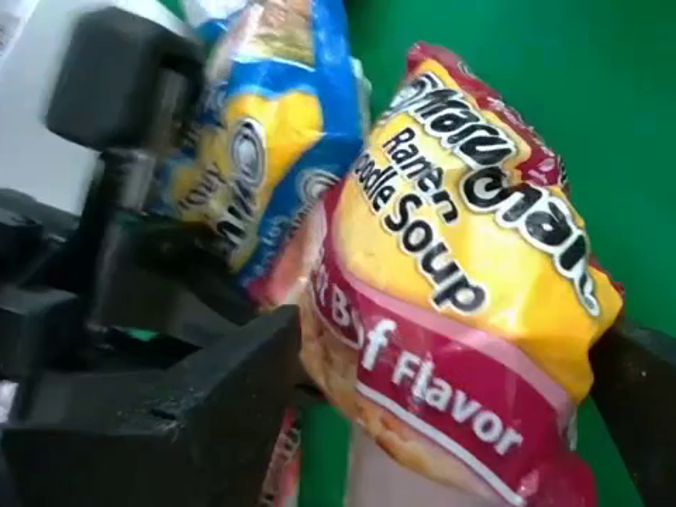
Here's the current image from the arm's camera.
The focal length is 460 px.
(1) Is the packet at (451, 290) less than 2 inches from the gripper's fingertips?
Solution: Yes
